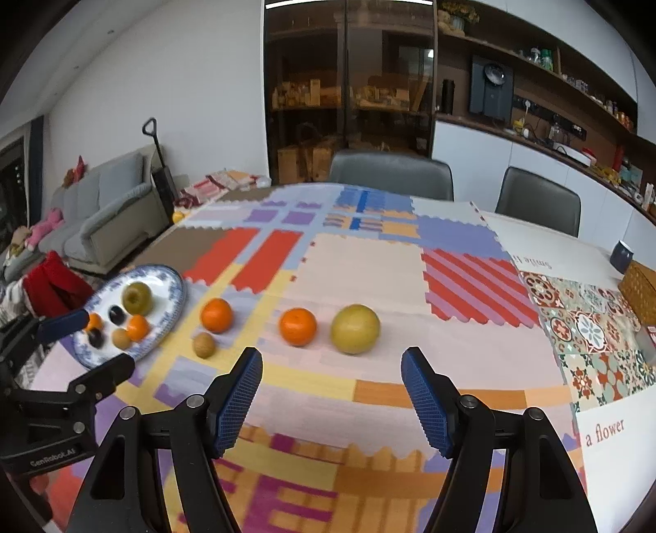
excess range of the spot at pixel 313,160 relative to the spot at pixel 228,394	121.9 cm
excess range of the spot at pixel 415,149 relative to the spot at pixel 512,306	86.8 cm
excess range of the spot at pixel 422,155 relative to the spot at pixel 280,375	91.7 cm
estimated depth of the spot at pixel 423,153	114.4 cm
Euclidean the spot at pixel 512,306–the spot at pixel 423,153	112.1 cm
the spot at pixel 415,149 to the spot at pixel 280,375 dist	133.7 cm
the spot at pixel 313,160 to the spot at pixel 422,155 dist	59.6 cm
